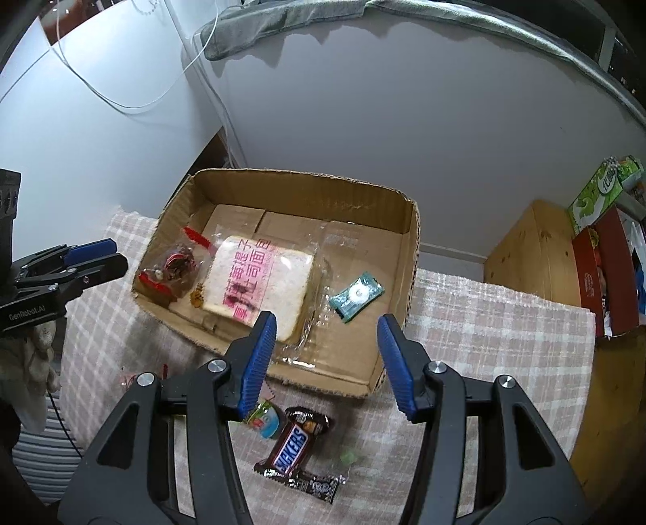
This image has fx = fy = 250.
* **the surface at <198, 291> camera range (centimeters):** 21.2
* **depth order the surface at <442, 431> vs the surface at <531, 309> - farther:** surface at <531, 309>
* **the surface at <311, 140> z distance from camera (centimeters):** 64.4
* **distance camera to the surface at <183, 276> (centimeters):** 24.1
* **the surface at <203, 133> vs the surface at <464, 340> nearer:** surface at <464, 340>
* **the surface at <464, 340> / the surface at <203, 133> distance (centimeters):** 75.0
